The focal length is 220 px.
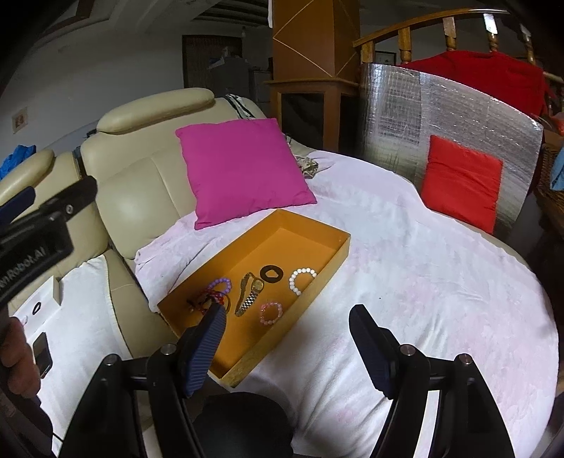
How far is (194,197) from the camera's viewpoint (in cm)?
65.2

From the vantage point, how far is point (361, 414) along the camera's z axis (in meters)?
0.237

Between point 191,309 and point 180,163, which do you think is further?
point 180,163

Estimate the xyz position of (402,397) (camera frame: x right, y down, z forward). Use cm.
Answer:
(3.7, 4.7, 4.9)

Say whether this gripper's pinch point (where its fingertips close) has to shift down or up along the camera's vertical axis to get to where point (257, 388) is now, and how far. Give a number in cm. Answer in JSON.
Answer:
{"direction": "down", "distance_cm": 18.0}

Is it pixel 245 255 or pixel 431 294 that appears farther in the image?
pixel 245 255

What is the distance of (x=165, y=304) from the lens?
0.359m

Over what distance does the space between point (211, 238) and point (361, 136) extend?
993 mm

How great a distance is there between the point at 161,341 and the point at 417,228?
0.736m

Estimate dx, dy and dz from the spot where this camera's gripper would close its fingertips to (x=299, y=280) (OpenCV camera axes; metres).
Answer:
(0.027, 0.028, 0.301)

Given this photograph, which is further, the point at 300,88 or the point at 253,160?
the point at 300,88

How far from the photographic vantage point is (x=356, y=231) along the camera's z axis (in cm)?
56.5

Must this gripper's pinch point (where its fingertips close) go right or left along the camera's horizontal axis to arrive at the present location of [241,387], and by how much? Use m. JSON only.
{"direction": "left", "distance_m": 0.069}

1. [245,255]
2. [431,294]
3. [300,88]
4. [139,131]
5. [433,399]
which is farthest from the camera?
[300,88]

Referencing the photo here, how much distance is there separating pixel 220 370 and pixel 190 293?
0.557ft

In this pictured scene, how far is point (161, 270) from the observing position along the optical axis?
0.504m

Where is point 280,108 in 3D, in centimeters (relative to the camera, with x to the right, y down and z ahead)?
(-2.8, -78.5, 103.1)

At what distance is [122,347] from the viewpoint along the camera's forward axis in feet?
1.033

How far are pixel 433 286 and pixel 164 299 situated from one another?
0.555 meters

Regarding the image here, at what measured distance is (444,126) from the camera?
708 mm

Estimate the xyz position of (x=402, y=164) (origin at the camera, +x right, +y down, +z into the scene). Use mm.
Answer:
(634, -456, 987)

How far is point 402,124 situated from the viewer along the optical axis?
0.859m

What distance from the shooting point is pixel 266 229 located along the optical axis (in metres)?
0.526

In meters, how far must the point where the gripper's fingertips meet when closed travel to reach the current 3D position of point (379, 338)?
0.062

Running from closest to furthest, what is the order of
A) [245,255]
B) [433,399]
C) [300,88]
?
[433,399]
[245,255]
[300,88]

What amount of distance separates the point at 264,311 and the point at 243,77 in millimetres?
4750

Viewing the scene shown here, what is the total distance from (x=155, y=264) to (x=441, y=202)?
1064 mm
